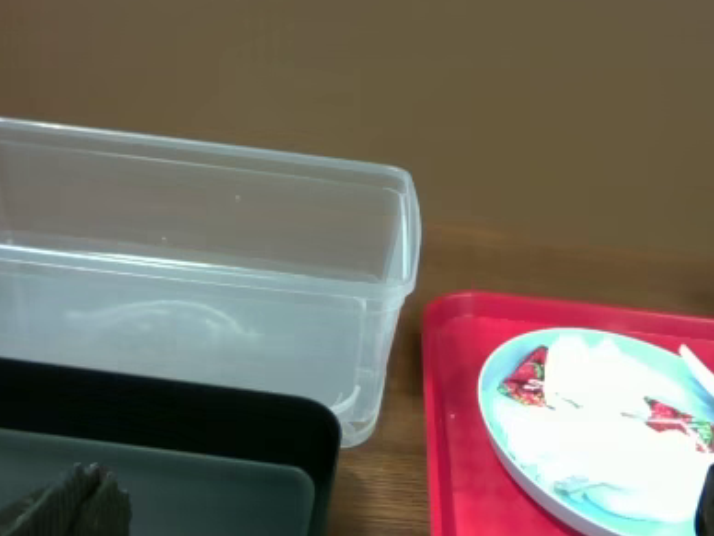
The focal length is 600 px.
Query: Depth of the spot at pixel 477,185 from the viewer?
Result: 609 mm or so.
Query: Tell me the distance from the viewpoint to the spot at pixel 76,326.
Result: The depth is 315 mm.
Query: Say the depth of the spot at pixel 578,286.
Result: Estimated at 525 mm.
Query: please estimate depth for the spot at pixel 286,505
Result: Its depth is about 296 mm.
